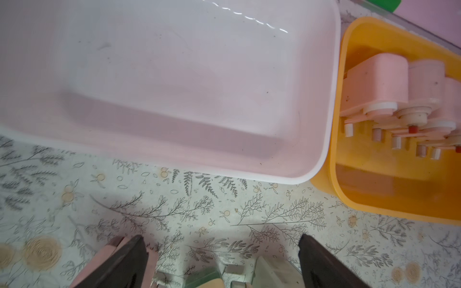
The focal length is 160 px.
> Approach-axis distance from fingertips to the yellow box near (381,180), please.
18.0 centimetres
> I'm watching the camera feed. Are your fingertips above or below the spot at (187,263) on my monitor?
above
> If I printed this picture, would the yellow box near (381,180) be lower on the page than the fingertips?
no
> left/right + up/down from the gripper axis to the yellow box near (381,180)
right 29.3 centimetres, down 9.6 centimetres
